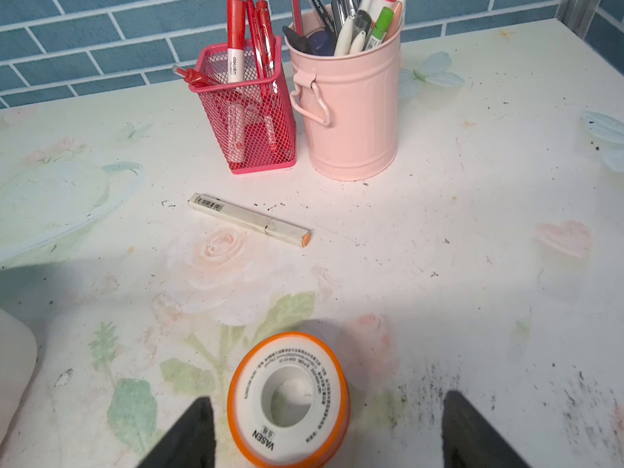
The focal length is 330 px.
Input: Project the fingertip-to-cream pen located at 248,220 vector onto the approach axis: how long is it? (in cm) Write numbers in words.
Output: twenty-one centimetres
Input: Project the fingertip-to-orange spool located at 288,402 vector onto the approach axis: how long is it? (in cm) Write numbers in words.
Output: eight centimetres
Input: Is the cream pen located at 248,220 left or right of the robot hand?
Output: left
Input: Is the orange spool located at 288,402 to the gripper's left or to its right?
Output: left
